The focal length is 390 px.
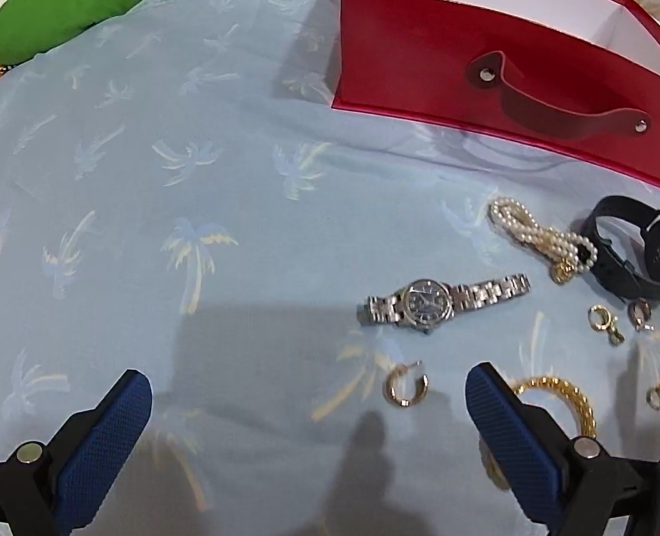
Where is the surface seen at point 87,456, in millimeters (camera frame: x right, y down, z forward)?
(-53, 43, 65)

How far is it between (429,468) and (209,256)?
173 millimetres

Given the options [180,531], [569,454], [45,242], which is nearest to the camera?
[569,454]

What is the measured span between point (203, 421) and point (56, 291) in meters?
0.143

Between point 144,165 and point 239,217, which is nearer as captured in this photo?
point 239,217

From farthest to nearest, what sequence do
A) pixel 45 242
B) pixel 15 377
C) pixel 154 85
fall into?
pixel 154 85, pixel 45 242, pixel 15 377

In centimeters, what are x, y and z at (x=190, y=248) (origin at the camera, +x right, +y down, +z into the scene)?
(-8.8, -1.2, 23.2)

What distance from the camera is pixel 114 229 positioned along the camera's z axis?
0.237 meters

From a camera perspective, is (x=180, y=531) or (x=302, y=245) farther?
(x=302, y=245)

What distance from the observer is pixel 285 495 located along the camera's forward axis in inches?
6.14

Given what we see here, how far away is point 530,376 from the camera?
0.177m

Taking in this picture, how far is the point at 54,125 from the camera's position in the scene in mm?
292

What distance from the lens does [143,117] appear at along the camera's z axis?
29.0 centimetres

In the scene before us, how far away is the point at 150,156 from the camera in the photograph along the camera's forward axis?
0.877 ft

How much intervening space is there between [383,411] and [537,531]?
10.2 centimetres

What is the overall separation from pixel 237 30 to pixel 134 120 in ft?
0.554

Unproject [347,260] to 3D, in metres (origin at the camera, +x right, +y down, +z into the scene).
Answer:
(0.011, -0.004, 0.228)

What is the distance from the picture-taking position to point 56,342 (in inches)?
7.95

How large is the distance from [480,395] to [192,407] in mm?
146

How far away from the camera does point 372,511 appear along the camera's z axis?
149 mm

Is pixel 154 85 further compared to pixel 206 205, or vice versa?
pixel 154 85

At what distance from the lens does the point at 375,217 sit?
0.787 ft

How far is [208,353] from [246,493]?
8.0 cm
